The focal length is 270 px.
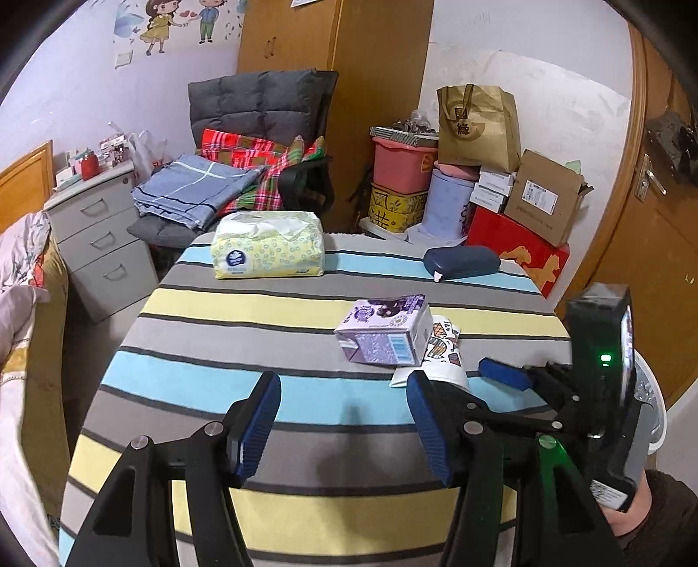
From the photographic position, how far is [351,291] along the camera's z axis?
1.032 feet

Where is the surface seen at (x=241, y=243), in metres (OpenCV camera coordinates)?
(-0.117, -0.071, 0.278)

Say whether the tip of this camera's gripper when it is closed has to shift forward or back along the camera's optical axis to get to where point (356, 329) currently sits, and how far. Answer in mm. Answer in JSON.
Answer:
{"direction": "forward", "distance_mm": 81}

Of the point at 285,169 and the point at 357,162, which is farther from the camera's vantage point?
the point at 357,162

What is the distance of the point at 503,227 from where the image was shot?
31.76 inches

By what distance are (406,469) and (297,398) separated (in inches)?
4.01

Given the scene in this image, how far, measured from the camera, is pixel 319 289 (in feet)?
1.013

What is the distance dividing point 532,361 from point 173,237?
2.273 ft

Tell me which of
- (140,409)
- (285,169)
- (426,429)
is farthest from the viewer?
(285,169)

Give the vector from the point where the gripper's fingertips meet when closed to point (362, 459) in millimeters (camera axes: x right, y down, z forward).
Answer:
(12, 75, 40)

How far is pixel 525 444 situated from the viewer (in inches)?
2.57

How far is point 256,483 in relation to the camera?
14.6cm

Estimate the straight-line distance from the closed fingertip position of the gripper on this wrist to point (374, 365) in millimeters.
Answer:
112

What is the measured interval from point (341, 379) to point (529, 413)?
19.3 cm

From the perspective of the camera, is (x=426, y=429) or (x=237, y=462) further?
(x=426, y=429)

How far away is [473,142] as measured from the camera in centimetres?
69.2

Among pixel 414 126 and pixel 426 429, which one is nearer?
pixel 426 429

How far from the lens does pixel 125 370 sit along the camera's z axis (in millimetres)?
187

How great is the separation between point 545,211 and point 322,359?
0.876 m

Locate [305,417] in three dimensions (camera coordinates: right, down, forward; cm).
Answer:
(-3.1, 8.5, 19.2)

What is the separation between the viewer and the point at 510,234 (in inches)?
31.50

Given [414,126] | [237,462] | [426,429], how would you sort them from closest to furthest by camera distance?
1. [237,462]
2. [426,429]
3. [414,126]

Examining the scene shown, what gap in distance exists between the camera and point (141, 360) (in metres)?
0.199

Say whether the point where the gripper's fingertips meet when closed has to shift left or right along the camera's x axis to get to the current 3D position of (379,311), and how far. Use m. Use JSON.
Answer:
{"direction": "right", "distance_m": 0.027}

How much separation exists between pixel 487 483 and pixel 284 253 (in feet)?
0.933

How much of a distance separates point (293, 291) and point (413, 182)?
845 millimetres

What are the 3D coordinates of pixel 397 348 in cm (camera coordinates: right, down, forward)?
(3.9, 3.1, 19.9)
